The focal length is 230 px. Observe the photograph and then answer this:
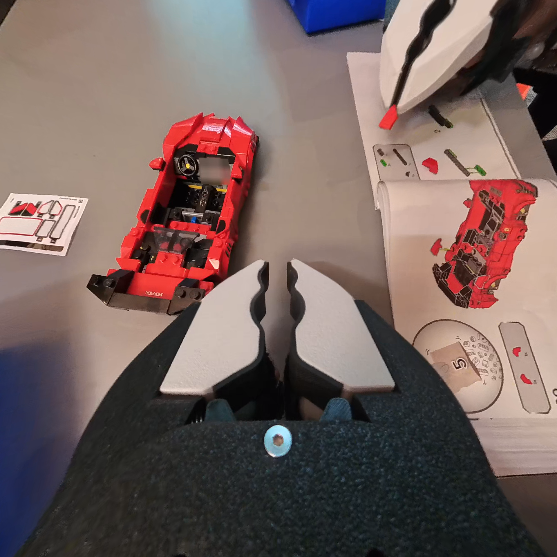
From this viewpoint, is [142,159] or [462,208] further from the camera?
[142,159]

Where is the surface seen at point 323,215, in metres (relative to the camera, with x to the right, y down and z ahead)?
(0.036, -0.051, 0.190)

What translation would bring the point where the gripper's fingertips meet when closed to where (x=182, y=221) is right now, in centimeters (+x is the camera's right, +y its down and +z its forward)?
(-7.2, -3.4, 3.0)

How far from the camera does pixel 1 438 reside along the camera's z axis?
0.461 feet

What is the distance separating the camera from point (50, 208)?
19.2cm

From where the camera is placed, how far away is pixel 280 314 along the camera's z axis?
0.541 feet

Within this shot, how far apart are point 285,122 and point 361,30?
0.542ft

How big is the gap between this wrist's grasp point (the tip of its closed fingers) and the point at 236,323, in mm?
66

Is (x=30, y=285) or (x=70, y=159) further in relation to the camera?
(x=70, y=159)

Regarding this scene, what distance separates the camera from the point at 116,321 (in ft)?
0.536

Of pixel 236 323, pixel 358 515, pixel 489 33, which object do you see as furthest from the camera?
pixel 489 33

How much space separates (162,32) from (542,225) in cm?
41.0

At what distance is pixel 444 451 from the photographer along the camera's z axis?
0.051 meters

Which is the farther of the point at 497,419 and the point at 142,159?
the point at 142,159

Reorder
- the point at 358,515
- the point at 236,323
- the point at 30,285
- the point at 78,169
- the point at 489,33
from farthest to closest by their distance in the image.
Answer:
the point at 78,169
the point at 30,285
the point at 489,33
the point at 236,323
the point at 358,515

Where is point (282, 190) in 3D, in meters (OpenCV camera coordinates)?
(0.003, -0.074, 0.198)

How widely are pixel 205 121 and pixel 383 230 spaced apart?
0.554 ft

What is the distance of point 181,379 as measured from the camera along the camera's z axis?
6.7 centimetres

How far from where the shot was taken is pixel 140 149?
0.212 meters

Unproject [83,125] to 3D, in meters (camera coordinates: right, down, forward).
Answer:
(-0.184, -0.144, 0.221)

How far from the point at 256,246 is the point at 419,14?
17.9 centimetres

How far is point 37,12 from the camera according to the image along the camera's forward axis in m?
0.277

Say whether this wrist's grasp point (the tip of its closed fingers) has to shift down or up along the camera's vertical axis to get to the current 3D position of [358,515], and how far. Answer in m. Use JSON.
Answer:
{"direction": "down", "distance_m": 0.049}

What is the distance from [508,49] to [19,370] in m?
0.375

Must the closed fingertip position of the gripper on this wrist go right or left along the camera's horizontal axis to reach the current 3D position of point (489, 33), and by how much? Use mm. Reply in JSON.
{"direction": "right", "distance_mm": 123}

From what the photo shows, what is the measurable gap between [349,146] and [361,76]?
0.312 ft

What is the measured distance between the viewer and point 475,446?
0.052 meters
